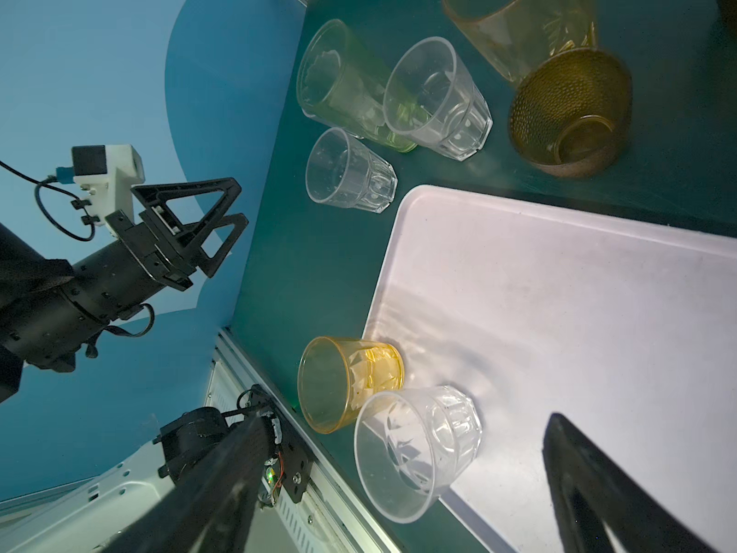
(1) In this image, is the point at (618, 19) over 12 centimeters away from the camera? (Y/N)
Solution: Y.
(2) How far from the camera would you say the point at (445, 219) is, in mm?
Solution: Approximately 333 millimeters.
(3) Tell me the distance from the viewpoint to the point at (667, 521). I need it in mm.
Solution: Approximately 57 millimeters.
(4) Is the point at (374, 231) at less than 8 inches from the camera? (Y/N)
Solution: N.
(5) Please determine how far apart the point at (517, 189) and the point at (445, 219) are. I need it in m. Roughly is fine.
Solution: Approximately 0.08 meters.
